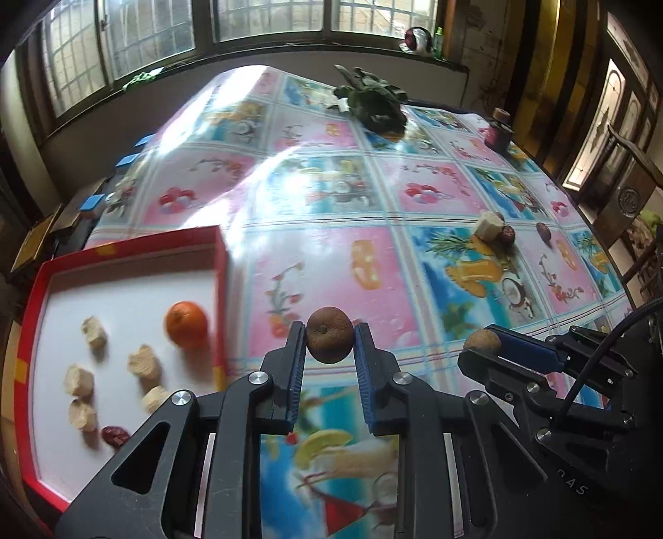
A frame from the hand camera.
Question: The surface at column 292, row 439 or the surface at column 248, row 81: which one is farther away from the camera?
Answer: the surface at column 248, row 81

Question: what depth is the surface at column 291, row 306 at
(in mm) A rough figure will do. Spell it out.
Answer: one hundred ninety-eight millimetres

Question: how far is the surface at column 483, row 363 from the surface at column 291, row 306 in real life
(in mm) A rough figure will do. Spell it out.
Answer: one hundred forty-three millimetres

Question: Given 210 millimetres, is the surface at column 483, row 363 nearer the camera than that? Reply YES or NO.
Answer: YES

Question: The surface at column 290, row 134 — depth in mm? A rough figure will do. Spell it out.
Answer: three hundred sixty-nine millimetres

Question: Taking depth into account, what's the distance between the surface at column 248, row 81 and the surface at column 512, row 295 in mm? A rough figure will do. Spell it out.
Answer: five hundred fifty-five millimetres

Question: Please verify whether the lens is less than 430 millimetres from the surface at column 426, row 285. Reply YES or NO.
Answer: YES

